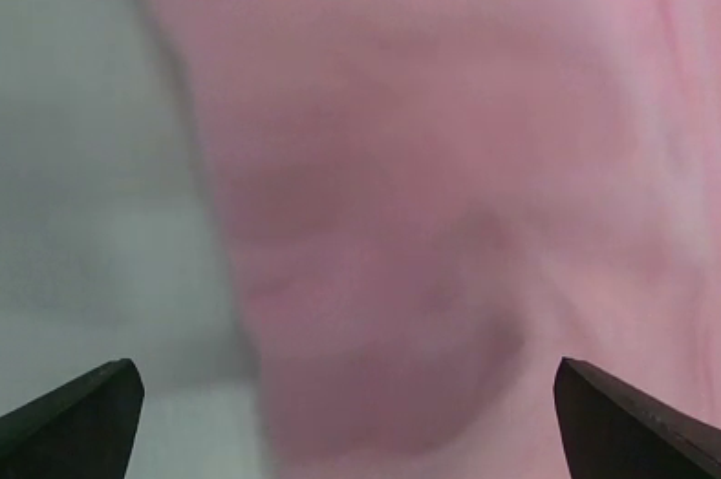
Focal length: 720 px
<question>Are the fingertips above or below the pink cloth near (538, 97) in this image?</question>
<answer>In the image, the fingertips are below the pink cloth near (538, 97).</answer>
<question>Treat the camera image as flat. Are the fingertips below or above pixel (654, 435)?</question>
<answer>In the camera image, the fingertips are above pixel (654, 435).</answer>
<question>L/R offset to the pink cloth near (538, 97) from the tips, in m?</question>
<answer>0.044 metres to the right, approximately.</answer>
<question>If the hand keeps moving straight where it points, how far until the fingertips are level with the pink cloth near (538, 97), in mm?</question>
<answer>About 56 millimetres.</answer>
